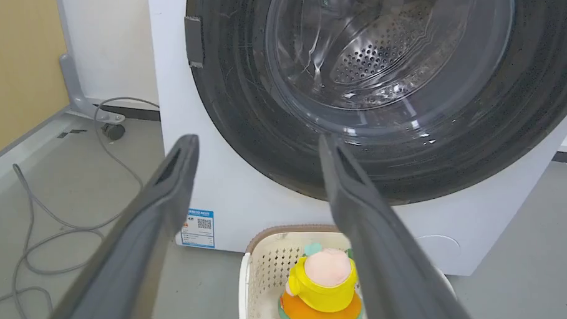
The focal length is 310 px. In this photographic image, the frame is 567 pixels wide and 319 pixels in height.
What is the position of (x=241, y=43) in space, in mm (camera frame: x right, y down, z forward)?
(-55, -152, 386)

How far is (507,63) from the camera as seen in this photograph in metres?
0.405

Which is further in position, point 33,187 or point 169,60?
point 33,187

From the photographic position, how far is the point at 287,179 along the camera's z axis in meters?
0.488

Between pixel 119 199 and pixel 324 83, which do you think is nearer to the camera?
pixel 324 83

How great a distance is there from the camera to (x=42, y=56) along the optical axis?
83.2 centimetres

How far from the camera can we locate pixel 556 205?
0.926 metres

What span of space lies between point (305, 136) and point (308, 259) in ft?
0.680

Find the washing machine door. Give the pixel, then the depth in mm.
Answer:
(388, 15), 416 mm

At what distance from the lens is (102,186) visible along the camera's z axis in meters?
0.822

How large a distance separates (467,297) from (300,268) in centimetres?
38.8

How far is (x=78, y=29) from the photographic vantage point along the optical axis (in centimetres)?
90.4

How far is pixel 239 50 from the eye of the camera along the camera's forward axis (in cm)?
38.8

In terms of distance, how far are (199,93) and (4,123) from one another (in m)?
0.733

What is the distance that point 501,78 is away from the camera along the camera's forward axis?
0.414m

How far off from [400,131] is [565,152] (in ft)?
3.254

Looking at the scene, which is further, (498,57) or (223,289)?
(223,289)

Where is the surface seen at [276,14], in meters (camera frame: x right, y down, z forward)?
(-0.009, -0.196, 0.394)
